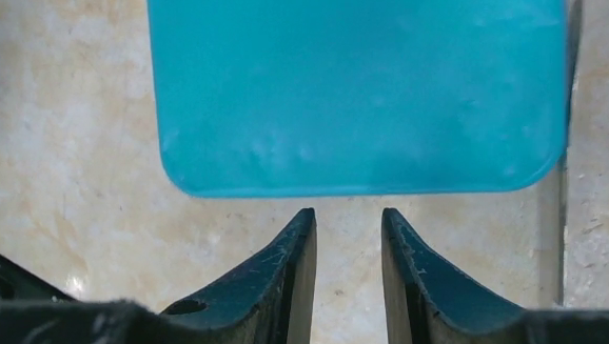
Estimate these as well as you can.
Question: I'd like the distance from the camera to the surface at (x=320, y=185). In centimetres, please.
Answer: 20.1 centimetres from the camera.

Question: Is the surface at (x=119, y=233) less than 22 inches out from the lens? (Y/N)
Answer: Y

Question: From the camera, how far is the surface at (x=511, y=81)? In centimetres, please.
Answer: 16.6 centimetres from the camera.

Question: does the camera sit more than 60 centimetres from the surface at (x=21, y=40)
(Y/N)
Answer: N

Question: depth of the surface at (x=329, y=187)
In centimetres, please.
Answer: Somewhere near 20.0 centimetres.

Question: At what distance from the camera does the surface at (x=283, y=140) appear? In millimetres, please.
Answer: About 207 millimetres from the camera.

